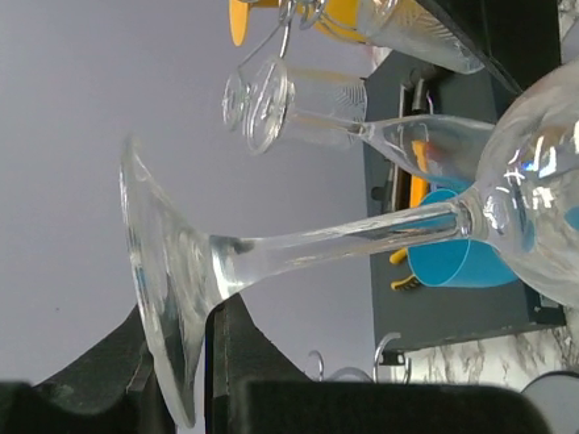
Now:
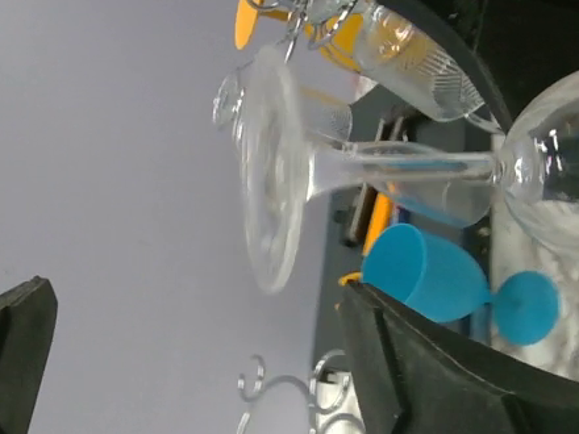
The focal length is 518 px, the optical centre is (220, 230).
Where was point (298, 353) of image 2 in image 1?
[362, 338]
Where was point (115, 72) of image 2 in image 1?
[126, 95]
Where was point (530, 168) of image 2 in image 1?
moved
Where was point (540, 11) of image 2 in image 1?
moved
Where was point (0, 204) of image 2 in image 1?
[39, 244]
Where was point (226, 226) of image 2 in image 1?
[264, 225]
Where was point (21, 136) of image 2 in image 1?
[47, 174]
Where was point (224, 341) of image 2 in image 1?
[282, 340]
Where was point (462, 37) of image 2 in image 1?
moved
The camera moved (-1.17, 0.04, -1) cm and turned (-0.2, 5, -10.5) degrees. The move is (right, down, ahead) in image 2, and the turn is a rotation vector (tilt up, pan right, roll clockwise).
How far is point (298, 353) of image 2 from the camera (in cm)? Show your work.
Same point in image 1: (362, 338)
Lens distortion: small
Without the rotation = (362, 338) rotated by (0.2, -5, 10.5) degrees = (293, 354)
Shift in x = 293 - 298 = -5 px, too small to triangulate
Depth ≈ 80.7 cm
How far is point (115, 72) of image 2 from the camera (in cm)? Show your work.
Same point in image 1: (126, 95)
Lens distortion: small
Without the rotation = (126, 95) rotated by (0.2, -5, 10.5) degrees = (106, 71)
Shift in x = 106 - 115 = -9 px, too small to triangulate
Depth ≈ 81.0 cm
